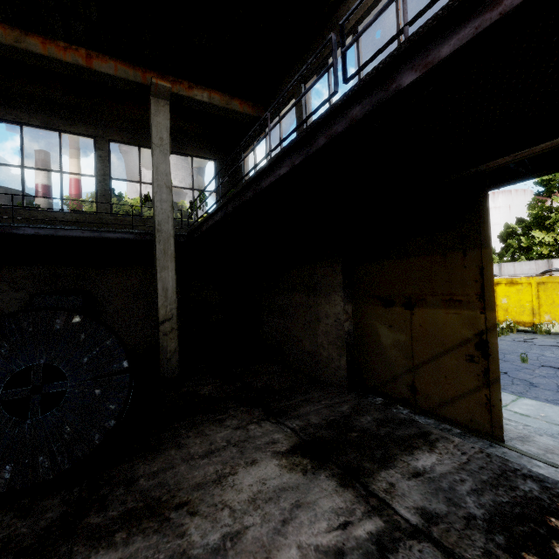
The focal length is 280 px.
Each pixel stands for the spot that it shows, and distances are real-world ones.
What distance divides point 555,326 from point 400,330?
1355 cm

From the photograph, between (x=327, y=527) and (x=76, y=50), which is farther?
(x=76, y=50)

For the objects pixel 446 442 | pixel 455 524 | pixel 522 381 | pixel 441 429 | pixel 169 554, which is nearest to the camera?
pixel 169 554

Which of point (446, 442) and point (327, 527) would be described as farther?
point (446, 442)

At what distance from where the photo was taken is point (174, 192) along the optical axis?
7488cm

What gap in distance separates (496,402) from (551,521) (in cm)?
149

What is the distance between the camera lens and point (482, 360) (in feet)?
13.5

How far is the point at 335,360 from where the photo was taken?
644 centimetres

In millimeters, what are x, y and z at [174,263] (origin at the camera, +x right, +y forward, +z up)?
(-2821, 7492, 433)

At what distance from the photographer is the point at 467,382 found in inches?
169

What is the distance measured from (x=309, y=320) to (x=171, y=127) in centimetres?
894

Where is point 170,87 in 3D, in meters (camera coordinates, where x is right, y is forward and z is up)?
(-2.83, 7.29, 5.00)

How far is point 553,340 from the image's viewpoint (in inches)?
458

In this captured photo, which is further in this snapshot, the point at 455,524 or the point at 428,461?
the point at 428,461

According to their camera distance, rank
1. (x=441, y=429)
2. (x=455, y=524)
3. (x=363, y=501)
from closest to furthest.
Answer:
(x=455, y=524), (x=363, y=501), (x=441, y=429)

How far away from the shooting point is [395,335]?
540 centimetres

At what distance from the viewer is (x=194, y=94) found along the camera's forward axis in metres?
7.96

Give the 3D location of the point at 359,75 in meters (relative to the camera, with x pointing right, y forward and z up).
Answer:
(1.62, 5.68, 4.14)

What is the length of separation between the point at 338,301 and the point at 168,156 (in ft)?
19.3

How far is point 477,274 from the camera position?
414 cm

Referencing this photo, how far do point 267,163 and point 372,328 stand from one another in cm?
396

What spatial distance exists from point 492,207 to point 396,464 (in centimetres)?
5855

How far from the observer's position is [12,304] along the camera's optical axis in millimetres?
8078
